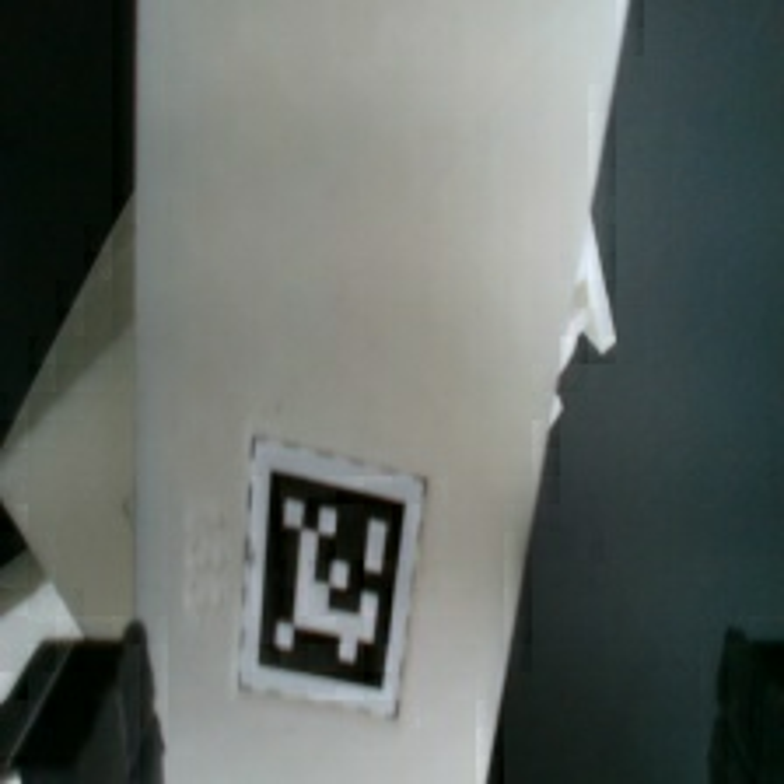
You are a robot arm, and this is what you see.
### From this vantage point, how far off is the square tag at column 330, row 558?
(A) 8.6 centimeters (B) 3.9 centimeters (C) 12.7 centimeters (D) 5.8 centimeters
(A) 8.6 centimeters

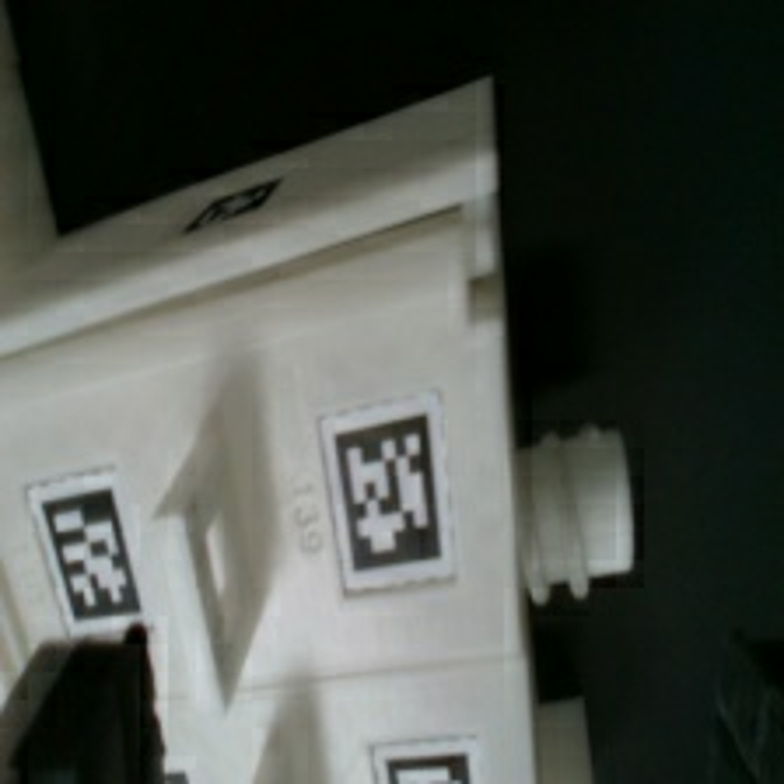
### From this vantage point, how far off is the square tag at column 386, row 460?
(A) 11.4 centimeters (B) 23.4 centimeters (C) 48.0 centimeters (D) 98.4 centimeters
(A) 11.4 centimeters

